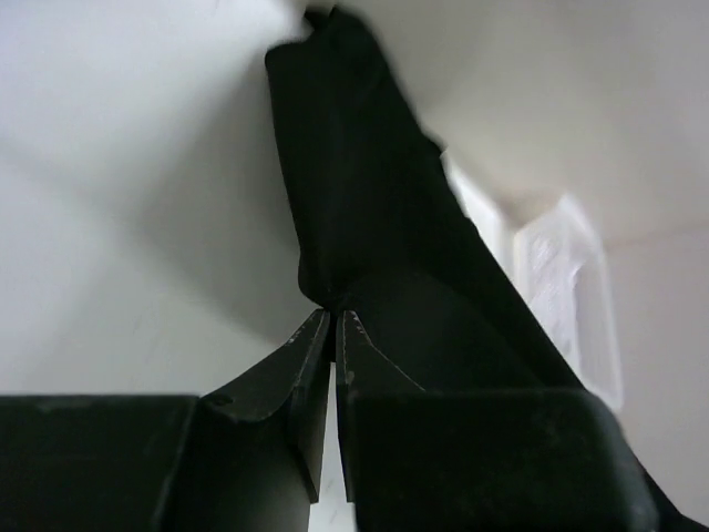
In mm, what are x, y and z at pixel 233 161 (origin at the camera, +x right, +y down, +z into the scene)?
(-104, -102, 396)

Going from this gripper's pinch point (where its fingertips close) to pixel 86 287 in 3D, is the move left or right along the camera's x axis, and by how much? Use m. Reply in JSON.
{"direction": "left", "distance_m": 0.170}

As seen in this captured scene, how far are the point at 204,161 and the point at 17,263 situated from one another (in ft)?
0.539

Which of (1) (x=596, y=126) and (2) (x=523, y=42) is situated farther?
(1) (x=596, y=126)

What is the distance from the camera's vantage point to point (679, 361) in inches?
29.85

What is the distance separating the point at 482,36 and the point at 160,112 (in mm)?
396

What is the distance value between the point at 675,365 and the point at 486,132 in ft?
1.766

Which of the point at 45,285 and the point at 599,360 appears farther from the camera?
the point at 599,360

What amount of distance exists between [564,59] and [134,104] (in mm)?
502

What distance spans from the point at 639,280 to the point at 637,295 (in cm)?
3.1

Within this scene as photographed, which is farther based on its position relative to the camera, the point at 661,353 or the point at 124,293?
the point at 661,353

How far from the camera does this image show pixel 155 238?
33.0 centimetres

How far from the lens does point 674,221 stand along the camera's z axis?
800 mm

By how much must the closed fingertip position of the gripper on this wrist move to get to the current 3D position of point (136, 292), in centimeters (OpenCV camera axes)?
(-14.7, -0.2, 16.2)

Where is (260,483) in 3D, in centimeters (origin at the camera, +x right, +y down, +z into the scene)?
(-1.1, 2.8, 5.7)

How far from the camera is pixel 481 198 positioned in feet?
2.509

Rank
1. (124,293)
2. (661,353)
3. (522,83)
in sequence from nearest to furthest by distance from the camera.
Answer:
(124,293) < (522,83) < (661,353)

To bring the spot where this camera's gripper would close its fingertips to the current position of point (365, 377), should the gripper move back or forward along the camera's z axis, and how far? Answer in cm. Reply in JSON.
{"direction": "back", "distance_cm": 6.3}

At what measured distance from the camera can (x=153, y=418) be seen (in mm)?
33

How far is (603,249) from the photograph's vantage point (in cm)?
90.9

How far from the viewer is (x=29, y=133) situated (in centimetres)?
28.4

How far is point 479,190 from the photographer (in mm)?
764

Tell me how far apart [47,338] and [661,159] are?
0.816 metres

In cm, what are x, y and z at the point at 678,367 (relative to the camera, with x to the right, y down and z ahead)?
(58.8, 16.8, 75.5)

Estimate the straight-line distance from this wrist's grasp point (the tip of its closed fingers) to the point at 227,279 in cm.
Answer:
23.8

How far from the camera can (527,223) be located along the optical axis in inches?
32.33

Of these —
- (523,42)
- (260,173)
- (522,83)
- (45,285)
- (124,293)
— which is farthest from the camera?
(522,83)
